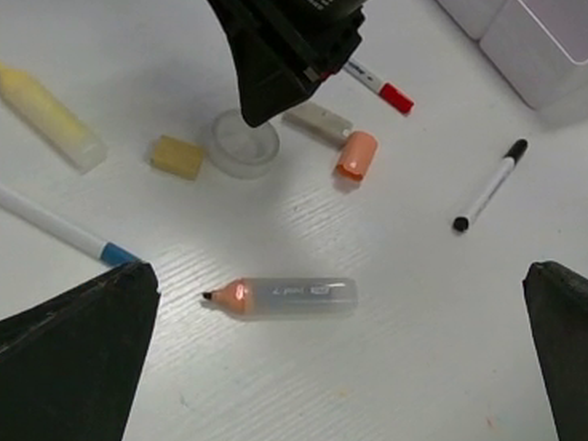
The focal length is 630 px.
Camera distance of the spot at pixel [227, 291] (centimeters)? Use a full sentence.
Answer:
The distance from the camera to the spot at pixel [227, 291] is 40.8 centimeters.
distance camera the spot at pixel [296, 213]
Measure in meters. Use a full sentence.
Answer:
The spot at pixel [296, 213] has a depth from the camera of 0.458 meters.
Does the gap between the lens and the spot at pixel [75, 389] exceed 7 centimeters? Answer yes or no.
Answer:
yes
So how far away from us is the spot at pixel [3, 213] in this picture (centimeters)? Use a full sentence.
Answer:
In camera coordinates, the spot at pixel [3, 213] has a depth of 41.0 centimeters.
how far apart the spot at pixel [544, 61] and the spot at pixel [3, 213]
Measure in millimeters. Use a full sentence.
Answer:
The distance from the spot at pixel [544, 61] to the spot at pixel [3, 213] is 444 millimeters.
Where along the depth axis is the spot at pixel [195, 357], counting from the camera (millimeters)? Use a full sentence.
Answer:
The spot at pixel [195, 357] sits 394 millimeters from the camera.
